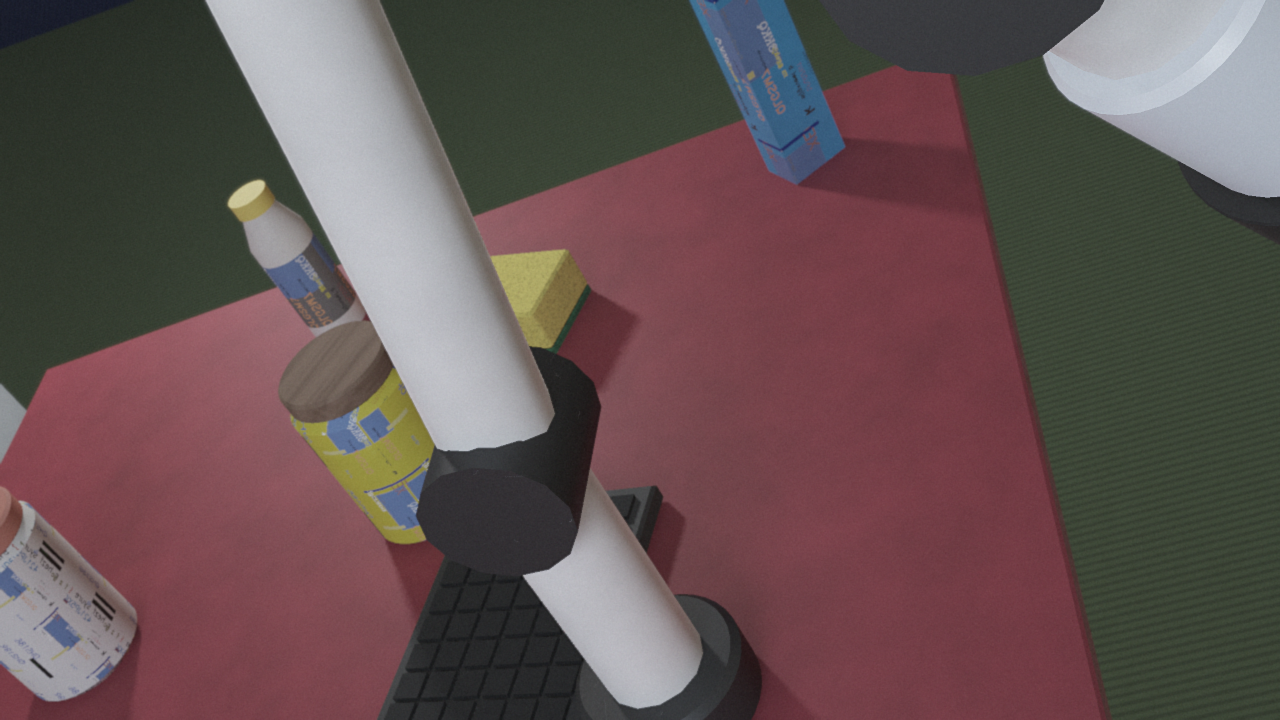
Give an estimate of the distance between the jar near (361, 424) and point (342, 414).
1.2 centimeters

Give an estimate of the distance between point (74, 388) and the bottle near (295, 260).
29.5 centimeters

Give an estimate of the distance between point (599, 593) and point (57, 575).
42.7 centimeters

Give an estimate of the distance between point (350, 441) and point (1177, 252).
146.3 centimeters

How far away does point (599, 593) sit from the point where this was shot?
65.4 centimeters

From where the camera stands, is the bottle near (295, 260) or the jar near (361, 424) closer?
the jar

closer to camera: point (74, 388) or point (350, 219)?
point (350, 219)

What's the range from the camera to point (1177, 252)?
200.8 centimeters

